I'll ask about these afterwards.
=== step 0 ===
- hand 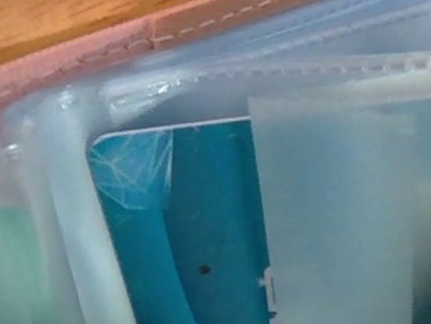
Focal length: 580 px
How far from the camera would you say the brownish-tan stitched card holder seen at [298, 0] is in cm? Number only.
8.4
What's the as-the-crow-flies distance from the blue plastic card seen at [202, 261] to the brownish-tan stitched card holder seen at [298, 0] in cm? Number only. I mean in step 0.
3.8
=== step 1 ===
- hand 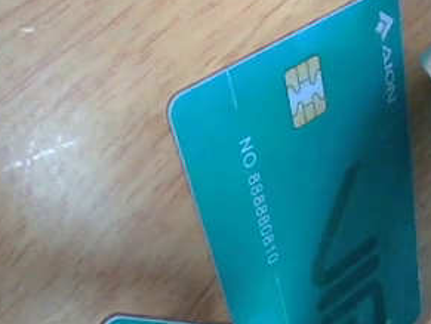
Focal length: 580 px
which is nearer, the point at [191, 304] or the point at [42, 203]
point at [42, 203]
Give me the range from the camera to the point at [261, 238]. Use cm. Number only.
10.9
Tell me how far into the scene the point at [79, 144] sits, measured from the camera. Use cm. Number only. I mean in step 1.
8.2
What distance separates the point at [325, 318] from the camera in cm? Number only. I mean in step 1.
12.7
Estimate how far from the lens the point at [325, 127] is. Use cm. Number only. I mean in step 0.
6.6
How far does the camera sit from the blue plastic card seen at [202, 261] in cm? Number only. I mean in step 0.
7.6
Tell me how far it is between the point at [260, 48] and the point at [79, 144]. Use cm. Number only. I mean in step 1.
3.5
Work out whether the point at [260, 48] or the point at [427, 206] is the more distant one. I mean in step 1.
point at [427, 206]
